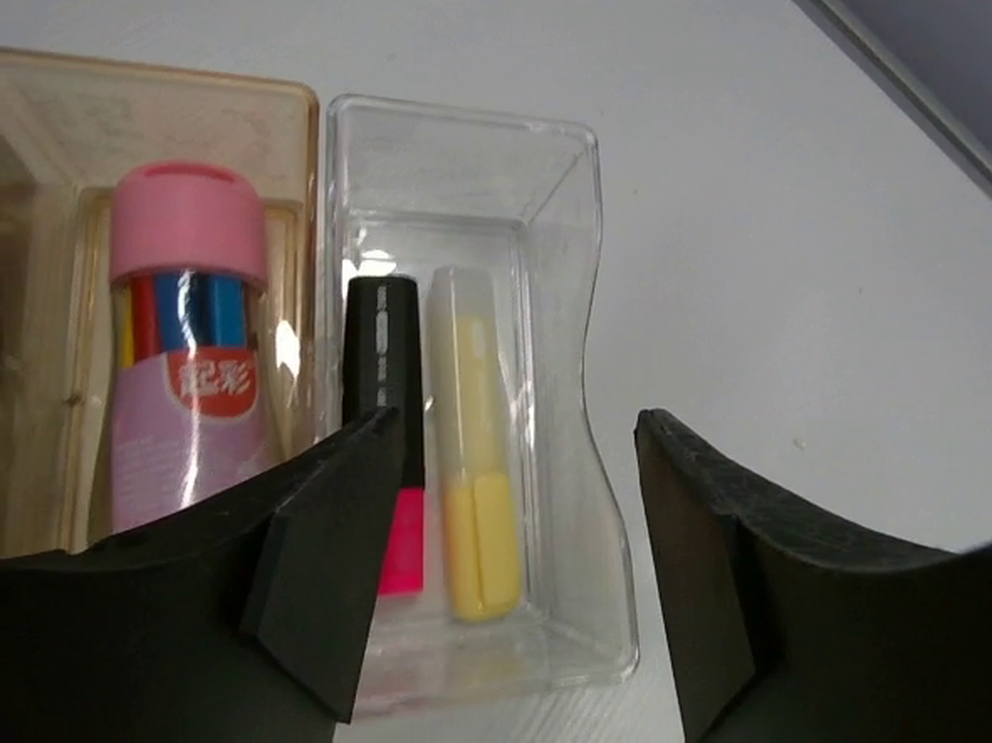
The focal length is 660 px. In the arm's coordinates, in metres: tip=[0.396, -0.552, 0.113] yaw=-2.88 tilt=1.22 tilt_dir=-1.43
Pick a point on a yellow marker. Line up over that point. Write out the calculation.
Yellow marker: pixel (465, 441)
Spot straight below the gripper: (459, 463)
Gap right in the image ≈ 0.003 m
Gap up in the image ≈ 0.007 m
Image right, in the arm's axes = (cos(yaw), sin(yaw)) = (cos(-2.88), sin(-2.88)) = (-0.966, -0.259)
Image up, in the arm's axes = (-sin(yaw), cos(yaw)) = (0.259, -0.966)
Move = gap right × image right + gap up × image up = 0.003 × (-0.966, -0.259) + 0.007 × (0.259, -0.966) = (-0.001, -0.008) m
New position = tip + move = (0.396, -0.552) + (-0.001, -0.008) = (0.395, -0.560) m
Length of the move = √((-0.001)² + (-0.008)²) = 0.008 m
Already lined up (within 0.02 m)? 0.008 < 0.02, so yes
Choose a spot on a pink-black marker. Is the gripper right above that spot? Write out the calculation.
Pink-black marker: pixel (383, 356)
Spot straight below the gripper: (459, 463)
Gap right in the image ≈ -0.025 m
Gap up in the image ≈ 0.034 m
Image right, in the arm's axes = (cos(yaw), sin(yaw)) = (cos(-2.88), sin(-2.88)) = (-0.966, -0.259)
Image up, in the arm's axes = (-sin(yaw), cos(yaw)) = (0.259, -0.966)
Move = gap right × image right + gap up × image up = -0.025 × (-0.966, -0.259) + 0.034 × (0.259, -0.966) = (0.033, -0.026) m
New position = tip + move = (0.396, -0.552) + (0.033, -0.026) = (0.429, -0.578) m
Length of the move = √(0.033² + (-0.026)²) = 0.042 m
Lined up (within 0.02 m)? 0.042 ≥ 0.02, so no
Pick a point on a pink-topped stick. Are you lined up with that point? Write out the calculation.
Pink-topped stick: pixel (185, 342)
Spot straight below the gripper: (459, 463)
Gap right in the image ≈ -0.078 m
Gap up in the image ≈ 0.024 m
Image right, in the arm's axes = (cos(yaw), sin(yaw)) = (cos(-2.88), sin(-2.88)) = (-0.966, -0.259)
Image up, in the arm's axes = (-sin(yaw), cos(yaw)) = (0.259, -0.966)
Move = gap right × image right + gap up × image up = -0.078 × (-0.966, -0.259) + 0.024 × (0.259, -0.966) = (0.082, -0.003) m
New position = tip + move = (0.396, -0.552) + (0.082, -0.003) = (0.478, -0.555) m
Length of the move = √(0.082² + (-0.003)²) = 0.082 m
Lined up (within 0.02 m)? 0.082 ≥ 0.02, so no
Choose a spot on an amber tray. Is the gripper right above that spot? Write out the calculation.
Amber tray: pixel (202, 96)
Spot straight below the gripper: (459, 463)
Gap right in the image ≈ -0.080 m
Gap up in the image ≈ 0.087 m
Image right, in the arm's axes = (cos(yaw), sin(yaw)) = (cos(-2.88), sin(-2.88)) = (-0.966, -0.259)
Image up, in the arm's axes = (-sin(yaw), cos(yaw)) = (0.259, -0.966)
Move = gap right × image right + gap up × image up = -0.080 × (-0.966, -0.259) + 0.087 × (0.259, -0.966) = (0.100, -0.063) m
New position = tip + move = (0.396, -0.552) + (0.100, -0.063) = (0.496, -0.615) m
Length of the move = √(0.100² + (-0.063)²) = 0.118 m
Lined up (within 0.02 m)? 0.118 ≥ 0.02, so no
